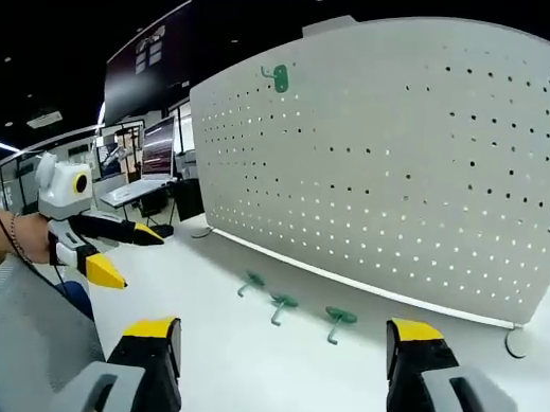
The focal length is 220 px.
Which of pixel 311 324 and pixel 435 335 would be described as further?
pixel 311 324

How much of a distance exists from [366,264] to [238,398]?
0.794 feet

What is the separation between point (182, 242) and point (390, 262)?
0.465 meters

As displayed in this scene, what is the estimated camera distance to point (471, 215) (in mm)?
180

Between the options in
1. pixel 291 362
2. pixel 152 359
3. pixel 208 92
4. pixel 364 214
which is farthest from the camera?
pixel 208 92

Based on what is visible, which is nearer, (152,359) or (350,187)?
(152,359)

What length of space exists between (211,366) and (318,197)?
0.268 meters

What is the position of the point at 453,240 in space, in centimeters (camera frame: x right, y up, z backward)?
(21.0, -3.9, -20.1)

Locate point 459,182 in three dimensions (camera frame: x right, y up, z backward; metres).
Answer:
(0.201, 0.029, -0.183)

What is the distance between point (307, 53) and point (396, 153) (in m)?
0.181

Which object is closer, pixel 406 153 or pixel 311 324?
pixel 406 153

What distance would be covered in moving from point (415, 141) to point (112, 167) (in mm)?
5125

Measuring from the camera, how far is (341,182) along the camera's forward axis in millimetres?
290

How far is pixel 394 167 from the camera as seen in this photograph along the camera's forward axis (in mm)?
234

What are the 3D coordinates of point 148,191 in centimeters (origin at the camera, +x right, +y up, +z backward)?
(-43.3, 5.5, -68.3)

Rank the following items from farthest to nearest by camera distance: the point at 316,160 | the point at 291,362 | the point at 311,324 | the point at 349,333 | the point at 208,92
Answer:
the point at 208,92, the point at 316,160, the point at 311,324, the point at 349,333, the point at 291,362

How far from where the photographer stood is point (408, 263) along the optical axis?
0.820 feet

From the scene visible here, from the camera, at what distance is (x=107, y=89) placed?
73.4cm

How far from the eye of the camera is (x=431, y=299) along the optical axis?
23.2cm

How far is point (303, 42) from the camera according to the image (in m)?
0.256

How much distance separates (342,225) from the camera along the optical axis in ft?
1.006

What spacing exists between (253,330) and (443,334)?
25.0cm

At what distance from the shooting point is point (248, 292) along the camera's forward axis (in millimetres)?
330
